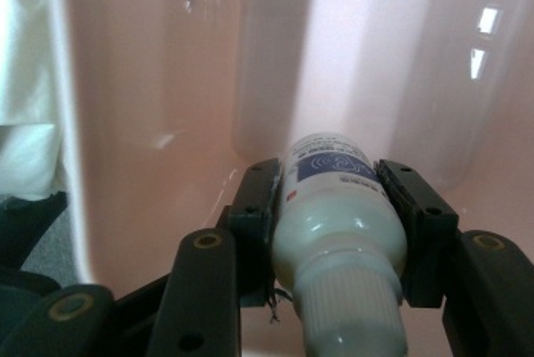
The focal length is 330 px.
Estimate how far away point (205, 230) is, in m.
0.08
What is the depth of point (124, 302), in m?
0.07
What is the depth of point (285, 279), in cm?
7.6
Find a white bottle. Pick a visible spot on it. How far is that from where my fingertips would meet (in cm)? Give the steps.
Where the fingertips would meet: at (320, 198), depth ≈ 11.2 cm
White bottle: at (338, 238), depth ≈ 7.0 cm
Forward = object depth - fingertip depth = 7.0 - 11.2 = -4.2 cm
Right of the fingertips ≈ 0.0 cm
Down from the fingertips ≈ 0.5 cm
Distance = √(forward² + right² + down²) = √((-4.2)² + 0.0² + 0.5²) = 4.2 cm
